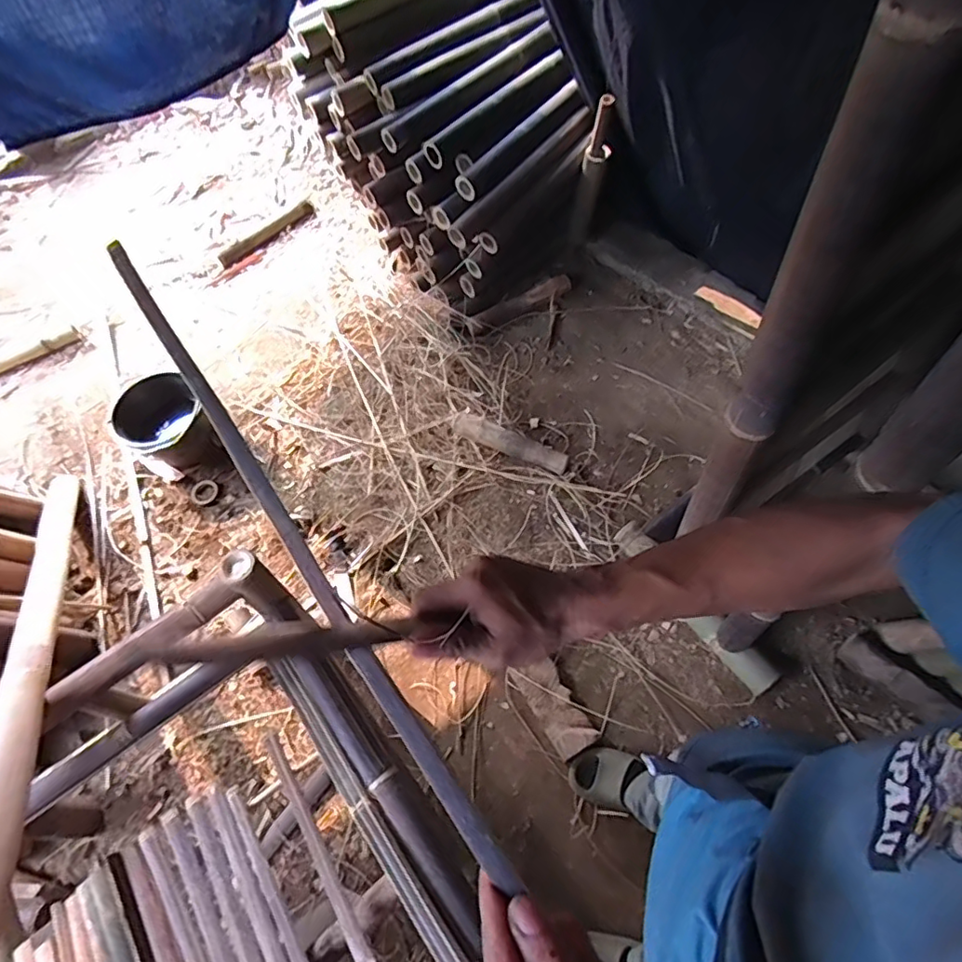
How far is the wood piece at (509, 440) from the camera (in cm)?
170.5
